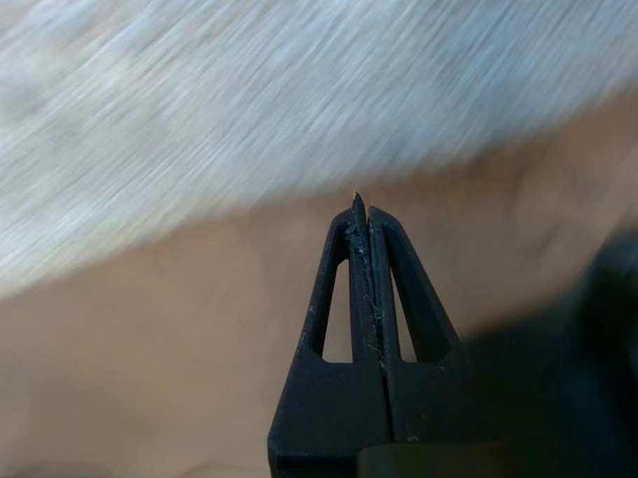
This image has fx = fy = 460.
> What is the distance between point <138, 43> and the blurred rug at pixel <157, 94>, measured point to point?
0.9in.
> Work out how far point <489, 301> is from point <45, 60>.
13.4in.
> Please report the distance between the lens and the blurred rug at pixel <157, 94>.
7.5in.
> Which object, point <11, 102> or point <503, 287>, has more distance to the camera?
Point <503, 287>.
